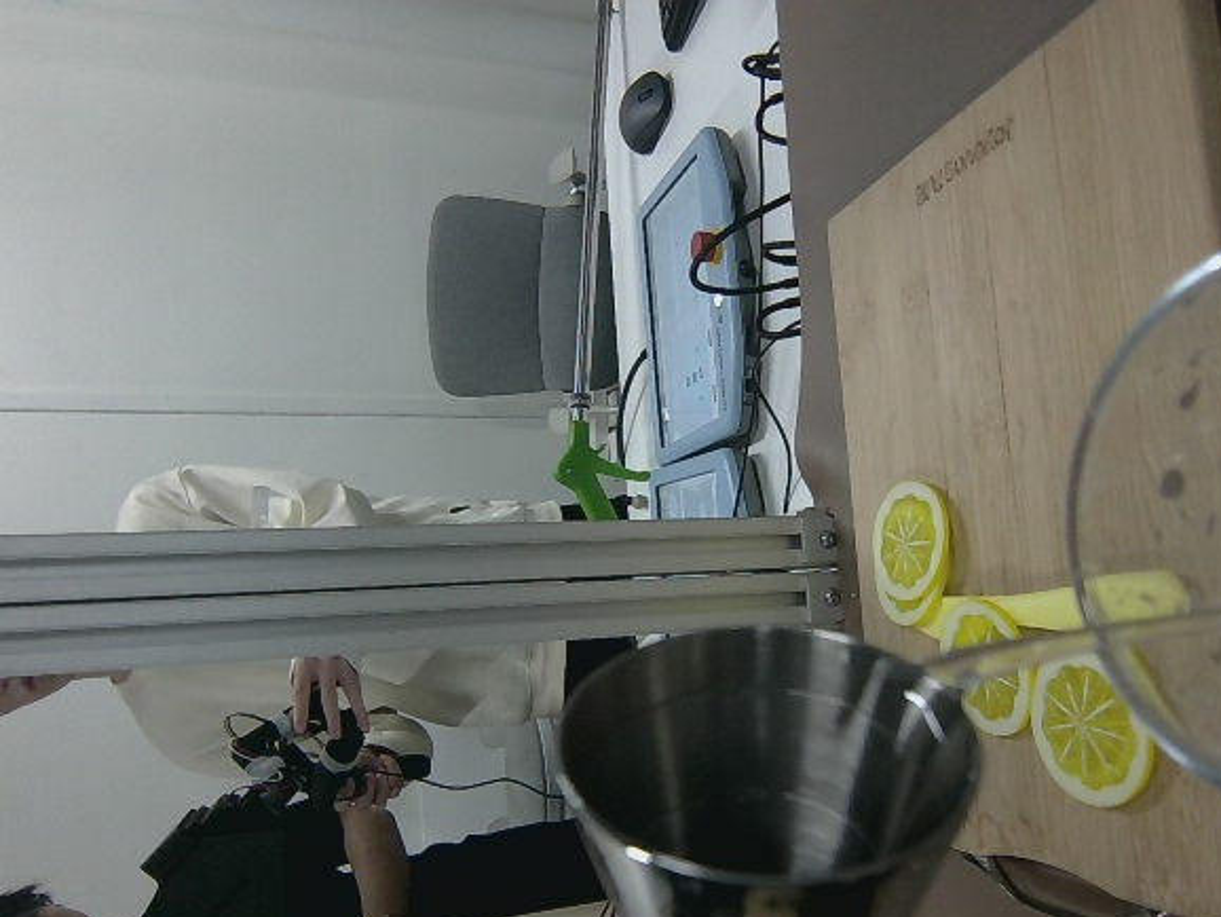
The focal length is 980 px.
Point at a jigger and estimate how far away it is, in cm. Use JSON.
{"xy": [767, 782], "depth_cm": 19.6}
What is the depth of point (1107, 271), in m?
0.359
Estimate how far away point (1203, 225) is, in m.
0.320
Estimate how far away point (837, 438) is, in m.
0.564
